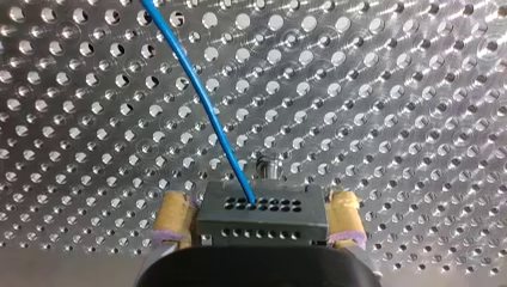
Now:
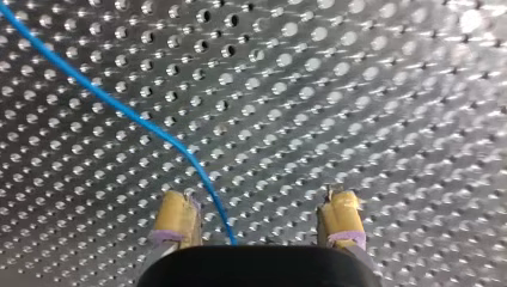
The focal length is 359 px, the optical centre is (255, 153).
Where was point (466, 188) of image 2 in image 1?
[488, 46]
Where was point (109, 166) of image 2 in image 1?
[49, 93]
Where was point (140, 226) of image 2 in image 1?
[104, 164]
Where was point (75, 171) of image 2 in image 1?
[10, 106]
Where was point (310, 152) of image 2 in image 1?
[294, 30]
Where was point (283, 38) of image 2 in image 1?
out of view
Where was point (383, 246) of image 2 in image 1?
[393, 139]
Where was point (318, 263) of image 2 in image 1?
on the gripper
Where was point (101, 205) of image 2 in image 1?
[51, 144]
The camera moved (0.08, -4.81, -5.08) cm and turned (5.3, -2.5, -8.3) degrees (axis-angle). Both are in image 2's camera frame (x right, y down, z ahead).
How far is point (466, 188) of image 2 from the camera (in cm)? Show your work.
Same point in image 1: (488, 46)
Lens distortion: small
Without the rotation = (488, 46) rotated by (-5.3, 2.5, 8.3) degrees = (517, 114)
Parallax in y = 114 − 188 = -74 px
Pixels from centre = 114 − 153 = -39 px
Depth = (focal length × move down − pixels from centre × move ahead) ÷ parallax = (359 × (-4.81) − (-39) × (-5.08)) ÷ (-74) = (-1726.79 − 198.12) ÷ (-74) = -1924.91 ÷ (-74) = 26.0 cm
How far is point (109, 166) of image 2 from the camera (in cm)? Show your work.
Same point in image 1: (49, 93)
Lens distortion: small
Without the rotation = (49, 93) rotated by (-5.3, 2.5, 8.3) degrees = (80, 101)
Parallax in y = 101 − 166 = -65 px
Pixels from centre = 101 − 153 = -52 px
Depth = (focal length × move down − pixels from centre × move ahead) ÷ parallax = (359 × (-4.81) − (-52) × (-5.08)) ÷ (-65) = (-1726.79 − 264.16) ÷ (-65) = -1990.95 ÷ (-65) = 30.6 cm
